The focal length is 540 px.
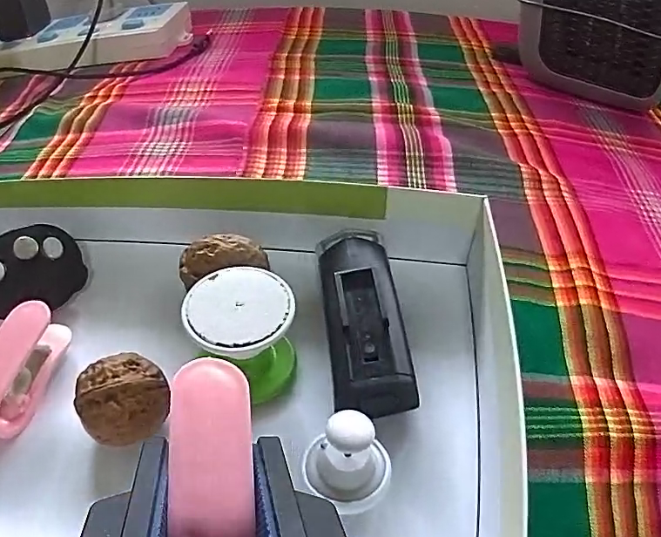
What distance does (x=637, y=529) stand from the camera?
0.454 ft

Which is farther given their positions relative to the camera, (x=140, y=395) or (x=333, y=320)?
(x=333, y=320)

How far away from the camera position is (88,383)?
5.67 inches

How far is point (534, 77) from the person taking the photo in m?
0.351

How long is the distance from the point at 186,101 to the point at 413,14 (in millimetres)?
246

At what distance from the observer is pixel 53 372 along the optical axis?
167 mm

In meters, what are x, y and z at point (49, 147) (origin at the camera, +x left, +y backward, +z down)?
(0.166, -0.287, -0.077)

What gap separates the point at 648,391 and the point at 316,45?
0.327 meters

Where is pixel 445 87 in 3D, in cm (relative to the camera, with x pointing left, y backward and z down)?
(-8.1, -34.0, -12.0)

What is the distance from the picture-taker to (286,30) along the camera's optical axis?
415 millimetres

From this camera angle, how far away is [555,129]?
0.307 metres

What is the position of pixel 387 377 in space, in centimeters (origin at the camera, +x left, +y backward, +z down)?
(-1.7, -15.4, 3.1)

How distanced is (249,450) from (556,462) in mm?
108

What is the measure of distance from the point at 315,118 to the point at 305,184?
11.9cm

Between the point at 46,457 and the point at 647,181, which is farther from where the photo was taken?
the point at 647,181

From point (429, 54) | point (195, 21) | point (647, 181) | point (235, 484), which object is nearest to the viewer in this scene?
point (235, 484)

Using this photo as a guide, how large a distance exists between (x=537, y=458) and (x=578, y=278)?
0.088 m

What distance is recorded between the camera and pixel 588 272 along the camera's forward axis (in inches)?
8.48

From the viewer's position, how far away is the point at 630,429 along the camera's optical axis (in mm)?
160

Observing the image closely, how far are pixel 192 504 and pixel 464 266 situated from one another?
15.2 cm

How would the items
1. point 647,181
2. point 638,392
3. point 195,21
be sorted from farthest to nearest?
point 195,21, point 647,181, point 638,392

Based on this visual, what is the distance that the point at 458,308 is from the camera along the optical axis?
7.83 inches

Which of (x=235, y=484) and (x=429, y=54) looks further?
(x=429, y=54)
